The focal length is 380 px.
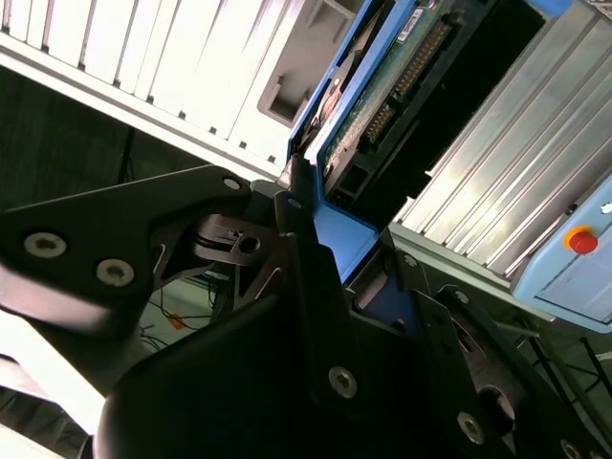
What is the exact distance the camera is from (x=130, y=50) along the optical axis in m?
0.415

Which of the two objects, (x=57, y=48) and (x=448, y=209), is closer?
(x=57, y=48)

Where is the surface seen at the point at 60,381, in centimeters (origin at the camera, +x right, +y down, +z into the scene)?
(-4.3, 2.7, 6.6)

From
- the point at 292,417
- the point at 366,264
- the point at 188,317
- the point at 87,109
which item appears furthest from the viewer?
the point at 188,317

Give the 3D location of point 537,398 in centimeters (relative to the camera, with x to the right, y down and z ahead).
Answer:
(5.6, 4.1, 9.0)

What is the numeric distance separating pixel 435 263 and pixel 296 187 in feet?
1.572

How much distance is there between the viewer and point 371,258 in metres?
0.141

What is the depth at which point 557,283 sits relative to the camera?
1.766ft

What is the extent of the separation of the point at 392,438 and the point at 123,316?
5.3cm

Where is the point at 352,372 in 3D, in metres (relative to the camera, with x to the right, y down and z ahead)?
(0.009, 0.027, 0.069)

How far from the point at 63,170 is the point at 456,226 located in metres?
1.393

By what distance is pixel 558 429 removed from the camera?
0.277ft

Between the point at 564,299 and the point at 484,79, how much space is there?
1.895ft

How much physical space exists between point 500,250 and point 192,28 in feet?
1.642

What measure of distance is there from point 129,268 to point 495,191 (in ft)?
1.718

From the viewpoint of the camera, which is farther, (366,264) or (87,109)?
(87,109)

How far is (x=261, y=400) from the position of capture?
0.063 meters

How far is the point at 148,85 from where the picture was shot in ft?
1.429

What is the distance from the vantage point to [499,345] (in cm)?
10.5

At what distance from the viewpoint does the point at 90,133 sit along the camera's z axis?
129.4cm

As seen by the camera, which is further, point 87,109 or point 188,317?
point 188,317

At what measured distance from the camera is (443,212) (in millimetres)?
521

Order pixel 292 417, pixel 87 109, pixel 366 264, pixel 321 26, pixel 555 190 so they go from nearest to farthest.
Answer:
1. pixel 292 417
2. pixel 366 264
3. pixel 321 26
4. pixel 555 190
5. pixel 87 109
